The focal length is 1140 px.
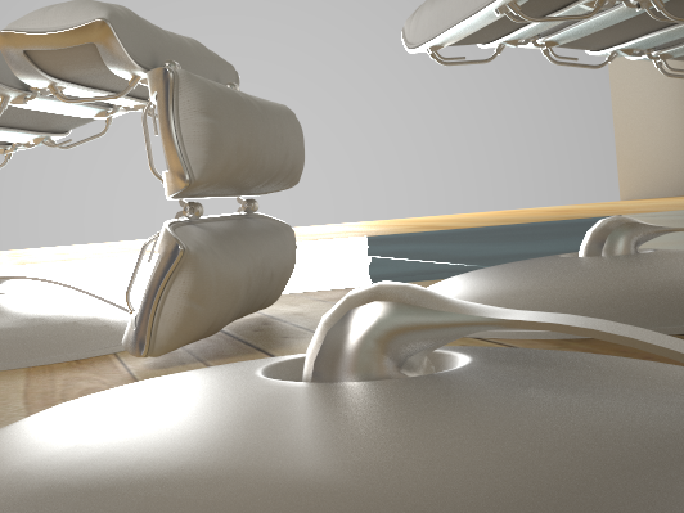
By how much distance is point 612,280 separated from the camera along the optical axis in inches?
49.1

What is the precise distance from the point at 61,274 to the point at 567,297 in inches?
89.3

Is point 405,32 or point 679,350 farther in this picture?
point 405,32

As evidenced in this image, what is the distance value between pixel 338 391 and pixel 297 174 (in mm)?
1040

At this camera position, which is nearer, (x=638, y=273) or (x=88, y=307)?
(x=638, y=273)

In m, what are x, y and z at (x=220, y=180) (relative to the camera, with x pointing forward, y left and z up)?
(1.19, 0.13, 0.08)

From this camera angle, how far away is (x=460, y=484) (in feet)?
1.45

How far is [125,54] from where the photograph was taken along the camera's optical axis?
1.14m

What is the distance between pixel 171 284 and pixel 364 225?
5198 mm

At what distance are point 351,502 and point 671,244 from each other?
7.46ft

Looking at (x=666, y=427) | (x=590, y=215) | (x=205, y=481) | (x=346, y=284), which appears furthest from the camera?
(x=590, y=215)

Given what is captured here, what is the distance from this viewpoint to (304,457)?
47 centimetres

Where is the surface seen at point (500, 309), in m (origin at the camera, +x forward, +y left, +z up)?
(0.61, -0.08, -0.03)

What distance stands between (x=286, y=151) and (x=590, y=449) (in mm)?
1001

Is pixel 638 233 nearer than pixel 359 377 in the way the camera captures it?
No

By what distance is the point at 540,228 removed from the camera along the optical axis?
409 centimetres

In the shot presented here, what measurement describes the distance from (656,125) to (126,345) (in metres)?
7.17

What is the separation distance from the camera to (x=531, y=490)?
1.44 ft

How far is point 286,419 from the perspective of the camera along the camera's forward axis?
20.3 inches

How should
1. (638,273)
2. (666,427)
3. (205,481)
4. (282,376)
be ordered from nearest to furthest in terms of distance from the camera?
(205,481)
(666,427)
(282,376)
(638,273)

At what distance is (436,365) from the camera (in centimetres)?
65

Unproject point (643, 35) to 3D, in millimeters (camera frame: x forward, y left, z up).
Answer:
(1472, -380, 281)

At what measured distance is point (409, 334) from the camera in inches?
23.1
